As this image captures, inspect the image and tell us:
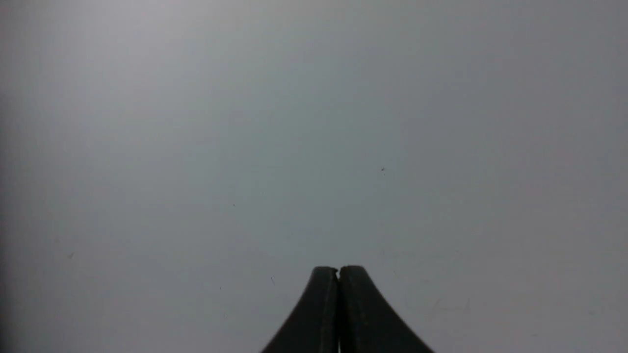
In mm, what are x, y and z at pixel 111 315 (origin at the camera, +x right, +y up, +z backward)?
(-364, -226, -770)

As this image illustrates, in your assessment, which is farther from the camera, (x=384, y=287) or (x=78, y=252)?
(x=78, y=252)

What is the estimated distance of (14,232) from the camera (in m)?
0.811

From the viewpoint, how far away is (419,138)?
581 millimetres

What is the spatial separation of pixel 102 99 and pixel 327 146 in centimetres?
38.7

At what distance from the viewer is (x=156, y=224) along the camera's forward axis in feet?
2.367

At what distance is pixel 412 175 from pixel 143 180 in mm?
428

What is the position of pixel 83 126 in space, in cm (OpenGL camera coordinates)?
(-39.7, 9.6, -73.9)

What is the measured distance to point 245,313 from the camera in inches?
27.09

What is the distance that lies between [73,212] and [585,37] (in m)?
0.804

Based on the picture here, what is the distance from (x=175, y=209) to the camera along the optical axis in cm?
70.7

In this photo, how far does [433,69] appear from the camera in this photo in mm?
571

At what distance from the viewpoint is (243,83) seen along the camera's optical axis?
2.130 ft

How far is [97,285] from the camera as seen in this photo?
2.531 feet

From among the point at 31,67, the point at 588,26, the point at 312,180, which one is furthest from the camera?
the point at 31,67

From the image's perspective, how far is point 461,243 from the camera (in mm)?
574

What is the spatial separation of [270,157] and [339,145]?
0.106m

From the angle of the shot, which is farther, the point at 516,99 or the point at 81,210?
the point at 81,210

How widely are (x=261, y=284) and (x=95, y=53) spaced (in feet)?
1.490

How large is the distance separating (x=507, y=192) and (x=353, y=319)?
513 mm

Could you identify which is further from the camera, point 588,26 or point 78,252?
point 78,252

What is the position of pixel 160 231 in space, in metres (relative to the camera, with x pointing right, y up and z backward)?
(-0.263, -0.076, -0.720)

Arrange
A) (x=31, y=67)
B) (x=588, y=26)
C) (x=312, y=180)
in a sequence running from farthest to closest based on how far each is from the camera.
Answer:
(x=31, y=67)
(x=312, y=180)
(x=588, y=26)
